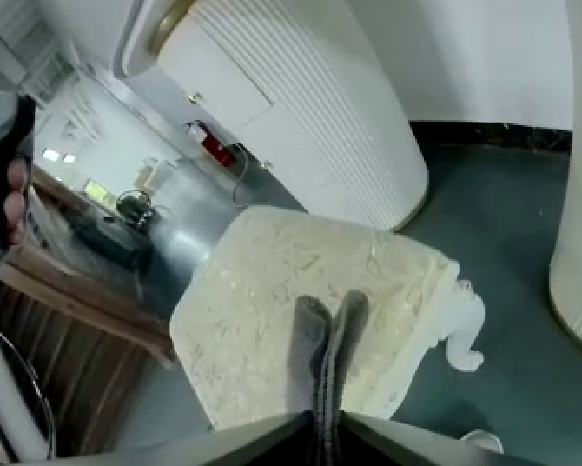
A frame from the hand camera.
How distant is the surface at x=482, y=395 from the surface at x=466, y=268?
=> They're about 298 mm apart.
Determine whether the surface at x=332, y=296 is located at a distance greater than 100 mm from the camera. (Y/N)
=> Y
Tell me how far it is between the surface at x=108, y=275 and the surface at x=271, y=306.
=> Just about 1879 mm.
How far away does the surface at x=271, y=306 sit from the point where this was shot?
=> The depth is 248 mm.
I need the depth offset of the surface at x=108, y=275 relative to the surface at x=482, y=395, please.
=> It's 1281 mm farther away.
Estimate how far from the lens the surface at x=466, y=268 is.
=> Close to 542 mm.
